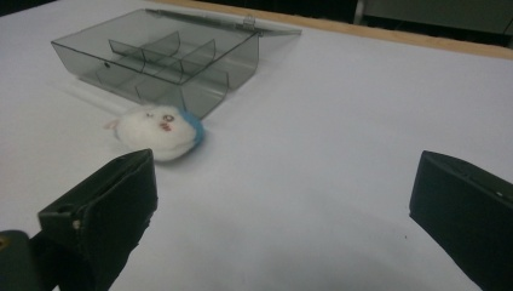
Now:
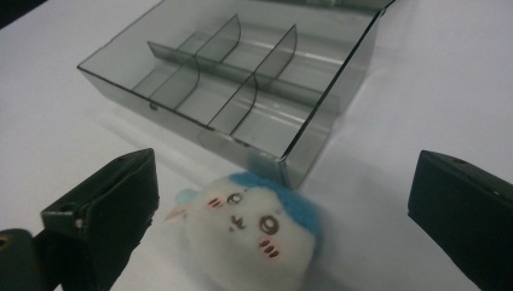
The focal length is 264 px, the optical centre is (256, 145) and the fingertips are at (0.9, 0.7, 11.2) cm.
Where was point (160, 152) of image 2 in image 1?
[105, 105]
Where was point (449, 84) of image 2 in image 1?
[304, 81]
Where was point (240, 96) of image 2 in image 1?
[170, 74]
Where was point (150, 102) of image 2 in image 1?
[105, 61]
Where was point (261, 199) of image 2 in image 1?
[167, 109]
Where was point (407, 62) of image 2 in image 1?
[283, 69]
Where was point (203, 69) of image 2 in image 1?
[148, 61]
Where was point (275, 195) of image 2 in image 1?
[176, 109]
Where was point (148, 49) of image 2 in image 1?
[108, 45]
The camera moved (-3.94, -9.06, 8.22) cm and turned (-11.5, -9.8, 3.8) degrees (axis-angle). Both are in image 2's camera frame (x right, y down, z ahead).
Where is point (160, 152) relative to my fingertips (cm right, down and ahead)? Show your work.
Match in image 1: (105, 105)
Lens distortion: small
Corrected for the turn = (105, 105) rotated by (11.5, 9.8, -3.8) degrees = (151, 62)
Parallax in y = 62 - 152 = -90 px
Pixels from centre = 62 - 145 = -83 px
Depth = (focal length · move down - pixels from centre · move ahead) / parallax = (264 · (-9.06) - (-83) · 8.22) / (-90) = (-2391.84 - (-682.26)) / (-90) = -1709.58 / (-90) = 19.0 cm
Right of the camera = (x - centre x) · depth / focal length = (160 - 256) · 19.0 / 264 = -6.9 cm
Down from the camera = (y - centre y) · depth / focal length = (152 - 145) · 19.0 / 264 = 0.5 cm
Offset = (right, down, depth) - fingertips = (-6.9, 0.5, 19.0) - (0.9, 0.7, 11.2) = (-7.8, -0.2, 7.8) cm
Would the fingertips close on that exact spot? no
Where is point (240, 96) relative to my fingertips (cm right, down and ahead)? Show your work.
Match in image 1: (170, 74)
Lens distortion: small
Corrected for the turn = (170, 74) rotated by (11.5, 9.8, -3.8) degrees = (207, 22)
Parallax in y = 22 - 96 = -74 px
Pixels from centre = 22 - 145 = -123 px
Depth = (focal length · move down - pixels from centre · move ahead) / parallax = (264 · (-9.06) - (-123) · 8.22) / (-74) = (-2391.84 - (-1011.06)) / (-74) = -1380.78 / (-74) = 18.7 cm
Right of the camera = (x - centre x) · depth / focal length = (240 - 256) · 18.7 / 264 = -1.1 cm
Down from the camera = (y - centre y) · depth / focal length = (96 - 145) · 18.7 / 264 = -3.5 cm
Offset = (right, down, depth) - fingertips = (-1.1, -3.5, 18.7) - (0.9, 0.7, 11.2) = (-2.0, -4.2, 7.5) cm
Would the fingertips close on that exact spot? no
